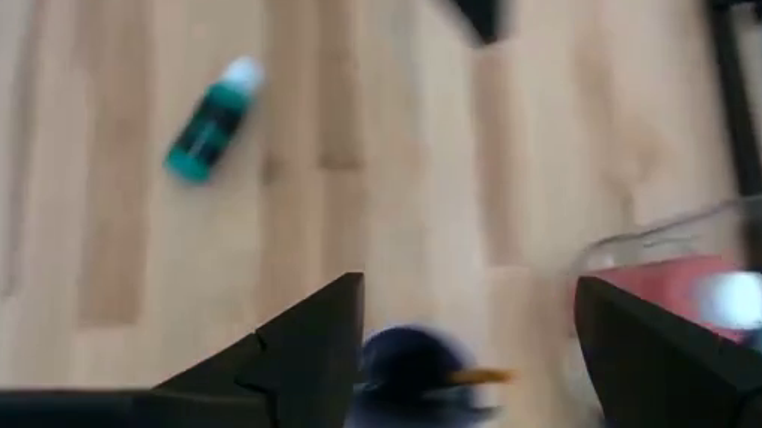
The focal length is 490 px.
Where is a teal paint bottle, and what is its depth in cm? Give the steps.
Pixel: (201, 144)
Edges: (181, 177), (252, 59)
Size in pixels = √((252 - 181)² + (177 - 59)²) = 138 px
Real size ≈ 11.1 cm
Depth = focal length · real size / size in pixels = 490 · 11.1 / 138 = 39.4 cm
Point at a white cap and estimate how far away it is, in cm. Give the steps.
Pixel: (735, 294)
Edges: (738, 271), (738, 328)
Size in pixels = 328 - 271 = 57 px
Real size ≈ 2.7 cm
Depth = focal length · real size / size in pixels = 490 · 2.7 / 57 = 23.2 cm
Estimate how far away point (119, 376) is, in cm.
34.9
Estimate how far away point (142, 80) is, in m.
0.394
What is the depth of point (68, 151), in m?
0.378
